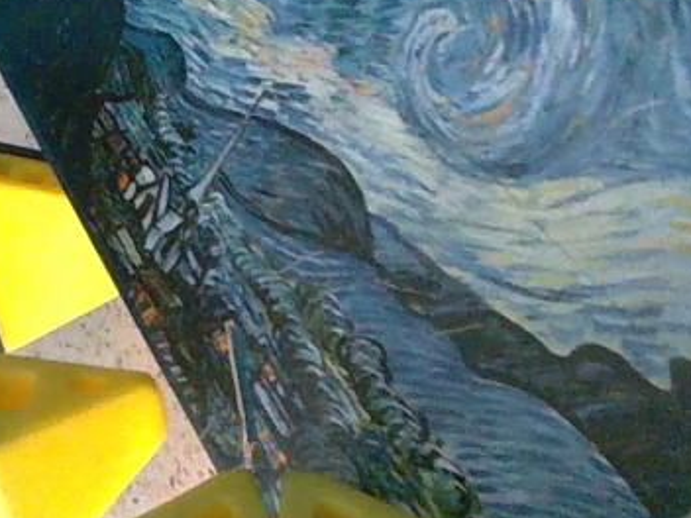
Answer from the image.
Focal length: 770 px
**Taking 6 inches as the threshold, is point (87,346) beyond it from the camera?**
yep

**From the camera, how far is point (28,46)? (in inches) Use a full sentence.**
In this image, the depth of point (28,46) is roughly 5.9 inches.

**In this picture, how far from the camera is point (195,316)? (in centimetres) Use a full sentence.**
From the lens, point (195,316) is about 12.0 centimetres away.

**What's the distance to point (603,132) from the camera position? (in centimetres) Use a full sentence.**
Point (603,132) appears at a camera distance of 8.4 centimetres.

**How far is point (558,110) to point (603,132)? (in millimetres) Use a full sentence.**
The real-world distance between point (558,110) and point (603,132) is approximately 6 millimetres.

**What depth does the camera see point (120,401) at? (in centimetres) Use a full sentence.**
Point (120,401) appears at a camera distance of 13.3 centimetres.

